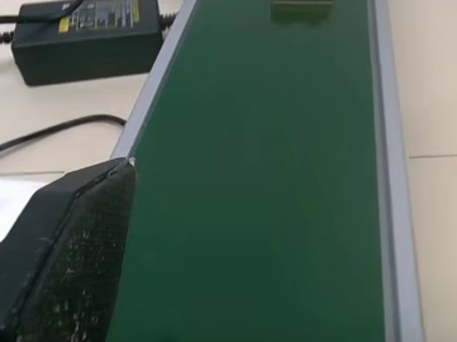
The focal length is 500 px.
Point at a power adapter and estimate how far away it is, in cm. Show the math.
Location: (110, 37)
Opposite edges: (11, 49), (161, 30)
Span in the image = sqrt((161 - 11)^2 + (49 - 30)^2) = 151 px
True span ≈ 8.9 cm
Depth = focal length * true span / span in the image = 500 * 8.9 / 151 = 29.5 cm
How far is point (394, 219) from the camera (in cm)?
14.7
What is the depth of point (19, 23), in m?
0.307
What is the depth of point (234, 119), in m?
0.179
